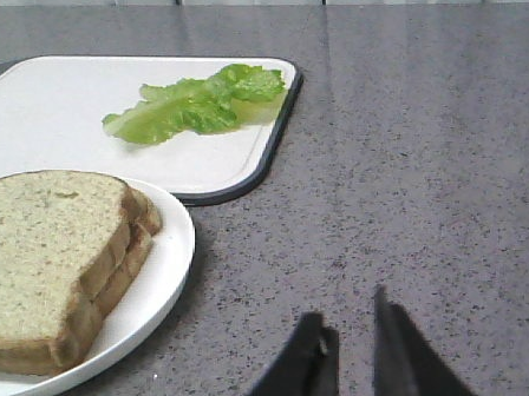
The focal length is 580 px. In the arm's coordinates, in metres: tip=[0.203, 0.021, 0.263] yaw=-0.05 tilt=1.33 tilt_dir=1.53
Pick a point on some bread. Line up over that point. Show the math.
Bread: pixel (33, 249)
Where the gripper would land: (357, 353)
Error right in the image ≈ -0.180 m
Error up in the image ≈ 0.170 m
Image right, in the arm's axes = (cos(yaw), sin(yaw)) = (cos(-0.05), sin(-0.05)) = (0.999, -0.050)
Image up, in the arm's axes = (-sin(yaw), cos(yaw)) = (0.050, 0.999)
Move = error right × image right + error up × image up = -0.180 × (0.999, -0.050) + 0.170 × (0.050, 0.999) = (-0.171, 0.179) m
New position = tip + move = (0.203, 0.021) + (-0.171, 0.179) = (0.032, 0.200) m
Length of the move = √((-0.171)² + 0.179²) = 0.248 m
Lined up before the move (within 0.02 m)? 0.248 ≥ 0.02, so no
